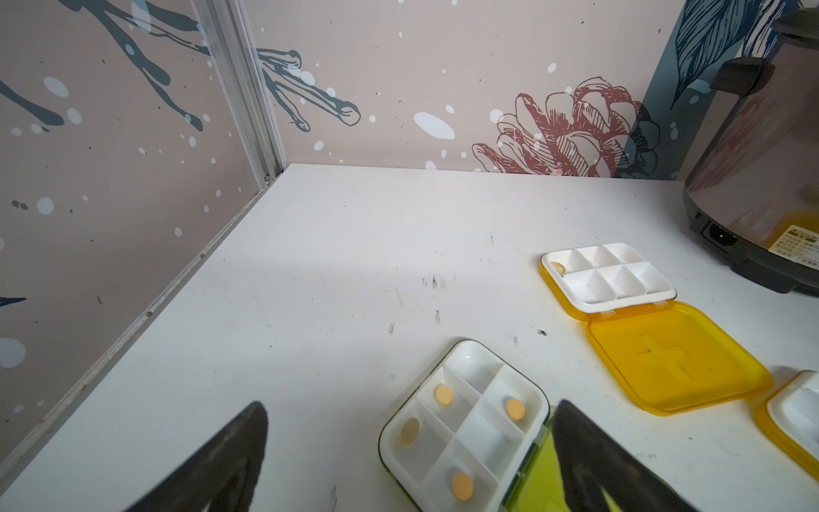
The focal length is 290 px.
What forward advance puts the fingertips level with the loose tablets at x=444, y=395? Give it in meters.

0.06m.

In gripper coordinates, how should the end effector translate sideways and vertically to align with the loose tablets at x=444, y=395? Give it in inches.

In the gripper frame, pointing the fingers straight at the loose tablets at x=444, y=395 calls for a shift of 1in to the right and 3in down.

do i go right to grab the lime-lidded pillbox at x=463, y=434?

yes

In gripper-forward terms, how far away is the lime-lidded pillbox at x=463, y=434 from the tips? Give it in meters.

I'd say 0.04m.

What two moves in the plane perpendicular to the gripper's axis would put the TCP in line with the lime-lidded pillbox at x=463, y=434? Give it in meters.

The alignment correction needed for the lime-lidded pillbox at x=463, y=434 in the gripper's own frame is 0.03m to the right and 0.08m down.

